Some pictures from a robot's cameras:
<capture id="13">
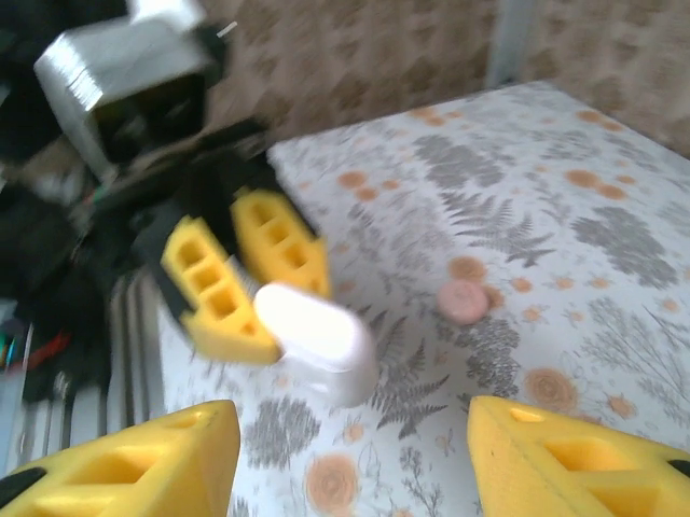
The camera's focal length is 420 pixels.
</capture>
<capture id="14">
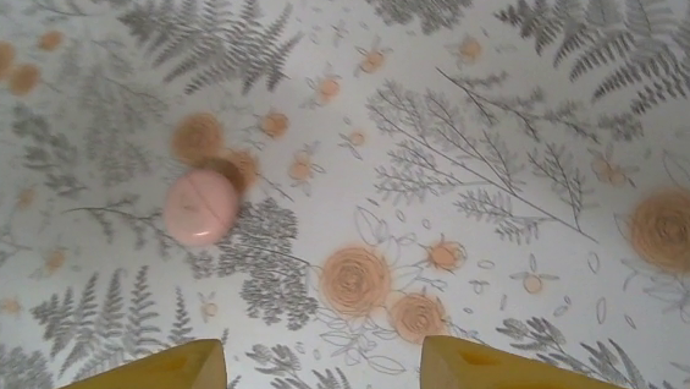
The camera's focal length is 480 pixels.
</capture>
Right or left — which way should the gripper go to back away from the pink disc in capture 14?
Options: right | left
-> right
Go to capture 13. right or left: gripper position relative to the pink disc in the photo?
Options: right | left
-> left
